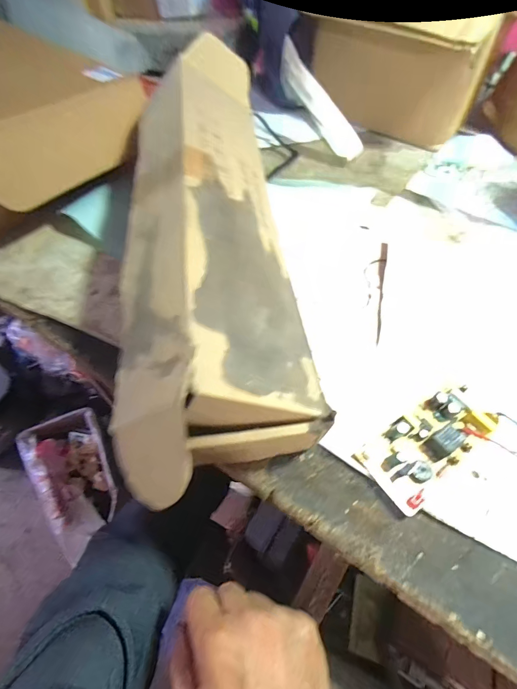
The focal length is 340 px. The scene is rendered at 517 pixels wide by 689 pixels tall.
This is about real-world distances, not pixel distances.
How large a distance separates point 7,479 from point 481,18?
1390 millimetres

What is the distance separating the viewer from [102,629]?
265 mm

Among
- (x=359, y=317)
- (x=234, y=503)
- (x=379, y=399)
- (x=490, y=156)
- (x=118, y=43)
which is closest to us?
(x=379, y=399)

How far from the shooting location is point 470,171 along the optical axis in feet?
1.423

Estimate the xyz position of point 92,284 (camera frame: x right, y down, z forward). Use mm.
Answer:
(-159, -57, 324)

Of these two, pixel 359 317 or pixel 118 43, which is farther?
pixel 118 43

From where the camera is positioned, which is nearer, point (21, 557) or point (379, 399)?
point (379, 399)

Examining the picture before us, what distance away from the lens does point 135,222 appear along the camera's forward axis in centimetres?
24.5

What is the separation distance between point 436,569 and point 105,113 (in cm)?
63.4

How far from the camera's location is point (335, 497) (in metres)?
0.229

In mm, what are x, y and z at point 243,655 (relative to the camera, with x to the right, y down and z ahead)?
(-10, 200, 218)

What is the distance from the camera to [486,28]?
0.341 meters

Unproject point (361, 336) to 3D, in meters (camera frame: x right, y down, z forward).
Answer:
(0.091, -0.007, 0.298)

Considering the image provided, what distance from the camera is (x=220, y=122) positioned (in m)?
0.335

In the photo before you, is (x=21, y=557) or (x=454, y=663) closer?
(x=454, y=663)

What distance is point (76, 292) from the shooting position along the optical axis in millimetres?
323

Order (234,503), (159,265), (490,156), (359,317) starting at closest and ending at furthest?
(159,265), (359,317), (490,156), (234,503)

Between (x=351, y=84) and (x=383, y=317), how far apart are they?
0.388m

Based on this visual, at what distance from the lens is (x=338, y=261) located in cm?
34.8

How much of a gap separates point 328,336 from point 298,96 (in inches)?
12.40

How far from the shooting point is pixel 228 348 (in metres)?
0.184

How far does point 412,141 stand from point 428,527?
0.482 meters

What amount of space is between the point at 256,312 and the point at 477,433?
0.187 meters
